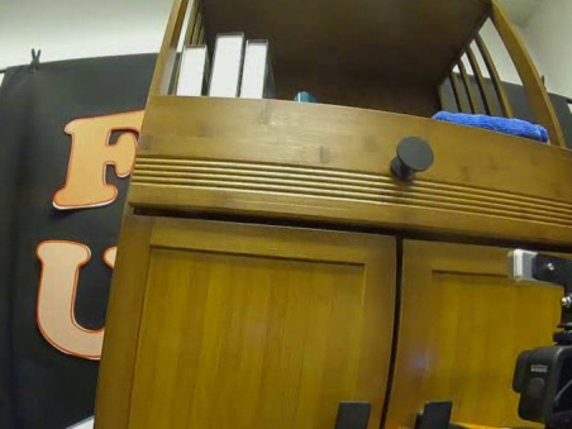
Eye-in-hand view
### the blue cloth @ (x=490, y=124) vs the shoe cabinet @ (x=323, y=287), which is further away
blue cloth

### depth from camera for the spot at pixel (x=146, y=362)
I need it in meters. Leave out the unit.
0.336

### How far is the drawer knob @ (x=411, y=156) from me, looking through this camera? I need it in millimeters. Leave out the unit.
383

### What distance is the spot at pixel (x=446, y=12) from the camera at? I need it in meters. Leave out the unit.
0.690

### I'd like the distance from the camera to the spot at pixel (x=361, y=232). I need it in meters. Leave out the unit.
0.406

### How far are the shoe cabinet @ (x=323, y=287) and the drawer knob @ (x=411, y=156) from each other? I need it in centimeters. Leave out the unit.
16.8

